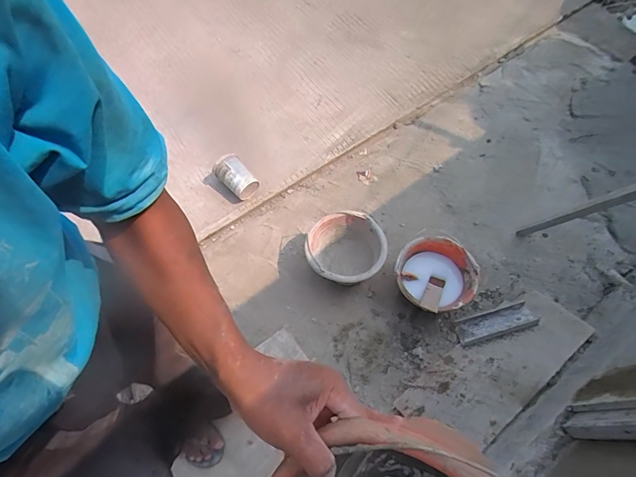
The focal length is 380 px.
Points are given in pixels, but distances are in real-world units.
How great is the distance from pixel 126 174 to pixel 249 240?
44.06 inches

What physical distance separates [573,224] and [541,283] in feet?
0.962

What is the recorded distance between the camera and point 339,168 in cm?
160.2

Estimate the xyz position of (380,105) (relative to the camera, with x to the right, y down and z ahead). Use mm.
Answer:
(283, -601, 1731)

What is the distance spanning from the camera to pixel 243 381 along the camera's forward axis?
0.308 meters

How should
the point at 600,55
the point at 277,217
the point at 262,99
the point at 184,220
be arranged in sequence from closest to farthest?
the point at 184,220, the point at 277,217, the point at 262,99, the point at 600,55

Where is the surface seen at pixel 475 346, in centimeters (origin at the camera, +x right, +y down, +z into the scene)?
(49.0, 33.8, 119.5)

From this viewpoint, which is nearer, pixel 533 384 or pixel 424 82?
pixel 533 384

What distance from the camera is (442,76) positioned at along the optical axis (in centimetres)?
180.9

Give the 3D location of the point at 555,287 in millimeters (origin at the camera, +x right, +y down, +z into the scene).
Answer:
(814, 169, 1313)

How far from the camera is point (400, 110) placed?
5.568ft

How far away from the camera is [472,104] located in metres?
1.774

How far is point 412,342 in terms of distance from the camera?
4.049ft

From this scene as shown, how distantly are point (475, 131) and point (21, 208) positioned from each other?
171.9cm

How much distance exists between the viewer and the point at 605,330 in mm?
1200

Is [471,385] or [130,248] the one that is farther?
[471,385]

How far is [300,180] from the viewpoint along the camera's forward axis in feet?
5.074

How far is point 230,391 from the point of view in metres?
0.313

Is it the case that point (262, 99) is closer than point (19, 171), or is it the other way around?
point (19, 171)

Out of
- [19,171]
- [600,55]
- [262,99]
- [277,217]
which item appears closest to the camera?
[19,171]

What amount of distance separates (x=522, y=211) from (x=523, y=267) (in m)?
0.214

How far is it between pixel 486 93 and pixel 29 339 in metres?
1.965

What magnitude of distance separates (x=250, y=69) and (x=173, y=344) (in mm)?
1581
